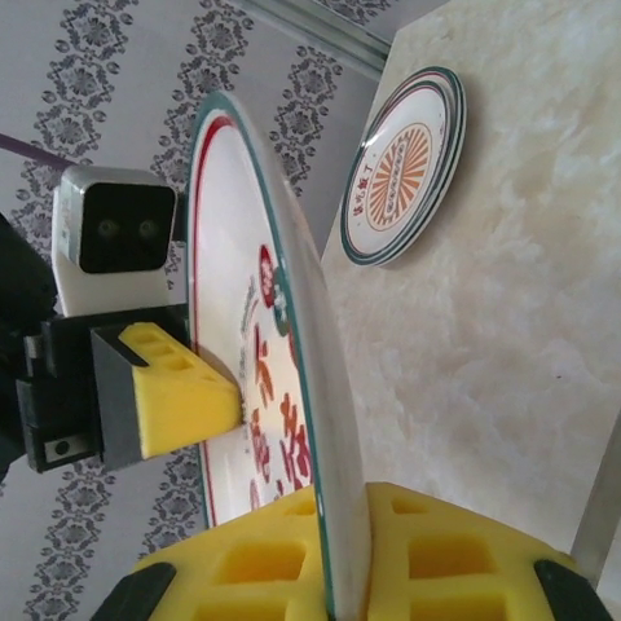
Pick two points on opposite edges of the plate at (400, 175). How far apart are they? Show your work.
Physical span ≈ 19.3 cm
Edges: (359, 263), (447, 70)
Span in the image = √((447 − 359)² + (263 − 70)²) = 212 px
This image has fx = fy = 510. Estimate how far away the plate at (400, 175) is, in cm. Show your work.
Distance from the camera = focal length × physical span / span in the image = 510 × 19.3 / 212 = 46.4 cm
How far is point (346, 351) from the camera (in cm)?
55.8
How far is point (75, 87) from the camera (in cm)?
59.9
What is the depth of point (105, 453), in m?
0.209
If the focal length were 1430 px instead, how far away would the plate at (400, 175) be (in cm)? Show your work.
Distance from the camera = focal length × physical span / span in the image = 1430 × 19.3 / 212 = 130.2 cm
